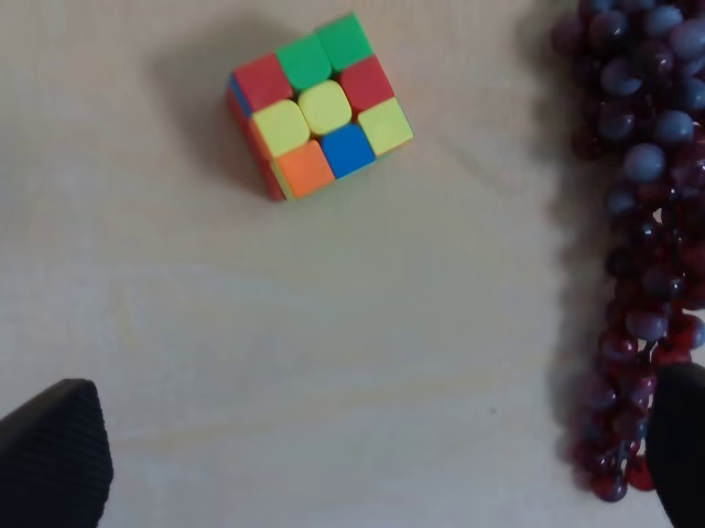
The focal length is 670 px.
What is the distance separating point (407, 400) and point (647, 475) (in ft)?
0.414

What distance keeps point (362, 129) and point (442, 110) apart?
0.077 metres

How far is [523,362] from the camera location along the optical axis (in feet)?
1.152

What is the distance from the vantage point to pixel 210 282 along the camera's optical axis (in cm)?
30.8

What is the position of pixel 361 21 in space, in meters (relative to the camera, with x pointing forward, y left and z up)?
(0.318, -0.003, 0.115)

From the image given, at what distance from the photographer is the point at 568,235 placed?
35.3 cm

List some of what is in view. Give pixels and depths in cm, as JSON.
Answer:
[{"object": "cube", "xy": [318, 105], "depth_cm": 26.4}]

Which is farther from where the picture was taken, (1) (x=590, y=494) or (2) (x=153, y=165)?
(1) (x=590, y=494)

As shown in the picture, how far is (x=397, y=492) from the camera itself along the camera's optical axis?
0.338 meters

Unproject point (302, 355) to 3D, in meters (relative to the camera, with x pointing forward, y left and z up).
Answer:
(0.321, 0.025, -0.044)

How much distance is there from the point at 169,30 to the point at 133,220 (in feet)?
0.279

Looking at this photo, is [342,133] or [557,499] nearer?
[342,133]

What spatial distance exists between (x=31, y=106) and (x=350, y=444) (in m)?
0.210

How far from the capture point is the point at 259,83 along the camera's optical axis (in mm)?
258

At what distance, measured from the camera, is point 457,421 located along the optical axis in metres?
0.344

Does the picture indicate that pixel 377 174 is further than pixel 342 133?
Yes

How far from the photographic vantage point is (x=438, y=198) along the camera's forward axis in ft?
1.095

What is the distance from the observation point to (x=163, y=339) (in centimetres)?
30.4
